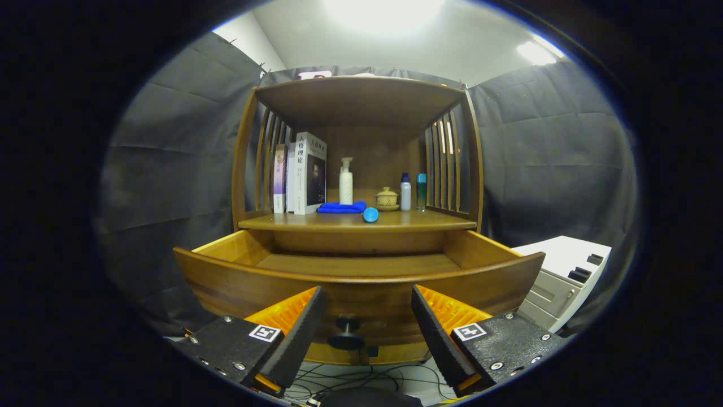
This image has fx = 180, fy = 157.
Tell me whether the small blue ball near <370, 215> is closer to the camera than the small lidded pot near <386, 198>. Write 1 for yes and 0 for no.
1

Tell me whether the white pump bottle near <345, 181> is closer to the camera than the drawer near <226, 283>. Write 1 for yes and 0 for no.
0

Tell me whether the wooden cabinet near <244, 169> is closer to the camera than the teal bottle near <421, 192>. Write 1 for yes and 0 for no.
1

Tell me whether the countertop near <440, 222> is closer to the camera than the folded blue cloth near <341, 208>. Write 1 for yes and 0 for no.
1

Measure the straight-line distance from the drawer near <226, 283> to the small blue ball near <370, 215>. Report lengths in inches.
Approximately 11.7 in.

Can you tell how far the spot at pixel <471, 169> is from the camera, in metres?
Roughly 0.363 m.

